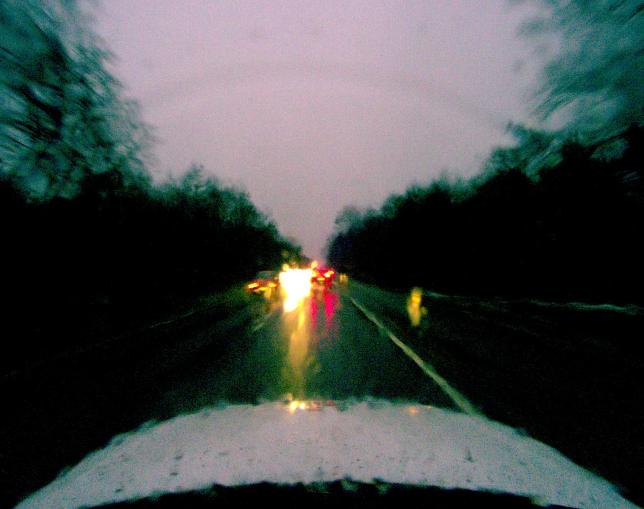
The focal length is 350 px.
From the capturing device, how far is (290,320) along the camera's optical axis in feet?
34.3

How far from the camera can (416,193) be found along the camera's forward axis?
3074 centimetres

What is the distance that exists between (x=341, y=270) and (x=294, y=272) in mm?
14818

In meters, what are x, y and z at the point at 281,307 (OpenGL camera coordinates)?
(-2.61, -3.30, -22.33)

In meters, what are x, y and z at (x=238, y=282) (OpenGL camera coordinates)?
(-10.47, -3.51, -43.92)

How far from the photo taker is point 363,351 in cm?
649

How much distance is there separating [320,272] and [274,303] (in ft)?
13.4

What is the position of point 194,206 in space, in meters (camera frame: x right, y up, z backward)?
(-13.72, 5.05, -38.07)

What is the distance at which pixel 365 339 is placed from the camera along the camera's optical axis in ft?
24.2

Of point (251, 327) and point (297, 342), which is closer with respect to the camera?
point (297, 342)

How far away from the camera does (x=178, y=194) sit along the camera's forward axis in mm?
41277

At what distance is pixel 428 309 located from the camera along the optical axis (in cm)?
931

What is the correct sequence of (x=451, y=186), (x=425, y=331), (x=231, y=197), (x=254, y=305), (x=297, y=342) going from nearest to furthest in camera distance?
(x=297, y=342), (x=425, y=331), (x=254, y=305), (x=451, y=186), (x=231, y=197)

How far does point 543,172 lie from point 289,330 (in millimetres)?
12417

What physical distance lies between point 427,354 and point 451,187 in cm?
2140

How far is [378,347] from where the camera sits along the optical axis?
6824mm

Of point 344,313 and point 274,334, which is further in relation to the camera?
point 344,313

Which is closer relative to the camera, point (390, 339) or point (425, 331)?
point (390, 339)

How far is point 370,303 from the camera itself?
52.0 ft

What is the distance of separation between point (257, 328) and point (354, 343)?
10.6 feet

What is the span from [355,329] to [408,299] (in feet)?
5.71

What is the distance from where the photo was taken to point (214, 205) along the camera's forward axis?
45.7 m

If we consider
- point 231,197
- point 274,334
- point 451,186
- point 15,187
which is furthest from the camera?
point 231,197
